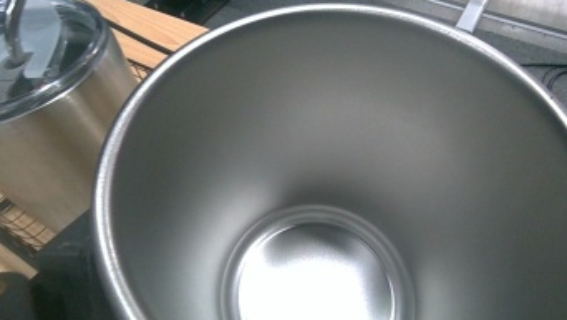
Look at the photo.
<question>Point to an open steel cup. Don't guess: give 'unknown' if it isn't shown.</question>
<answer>(x=345, y=218)</answer>
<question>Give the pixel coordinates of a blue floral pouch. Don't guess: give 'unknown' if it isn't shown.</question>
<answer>unknown</answer>
